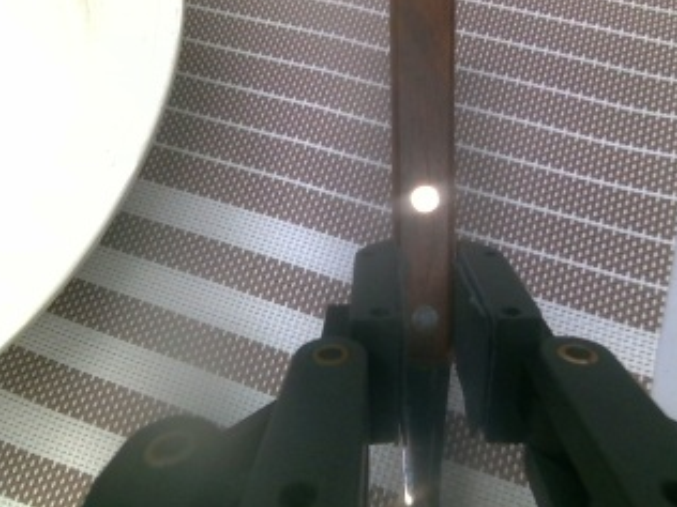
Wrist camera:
What is the distance between the camera and point (172, 223)? [m] Tell me briefly. 0.139m or so.
Pick the nearer of point (350, 219) and point (367, 360). Tell me briefly. Point (367, 360) is in front.
How far is point (172, 223) away from point (523, 189)? [m] Tell me briefly. Around 0.100m, point to point.
How far is point (41, 170) from me, looking through this camera? [m] Tell me briefly. About 0.141m.
